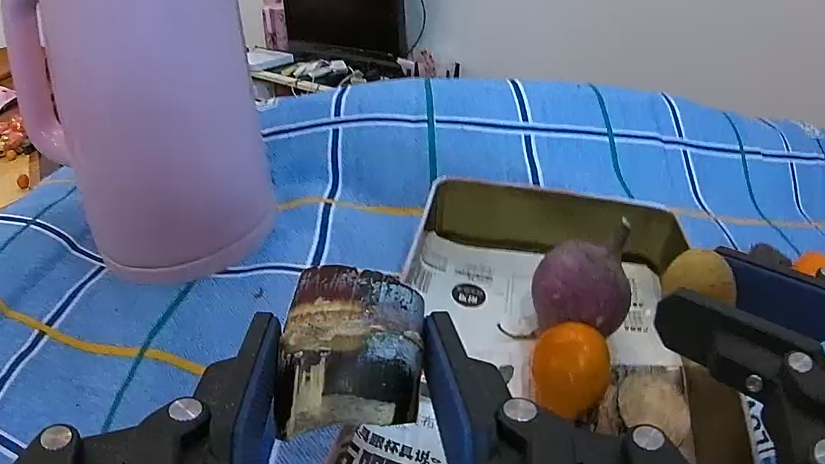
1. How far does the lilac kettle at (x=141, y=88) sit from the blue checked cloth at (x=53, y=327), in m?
I get 0.15 m.
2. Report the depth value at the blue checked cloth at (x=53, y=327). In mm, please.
Roughly 218 mm from the viewpoint.
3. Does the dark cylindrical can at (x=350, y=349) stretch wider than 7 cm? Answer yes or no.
No
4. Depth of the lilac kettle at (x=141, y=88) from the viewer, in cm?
The lilac kettle at (x=141, y=88) sits about 21 cm away.
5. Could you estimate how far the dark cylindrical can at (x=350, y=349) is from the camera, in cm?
Close to 10 cm.
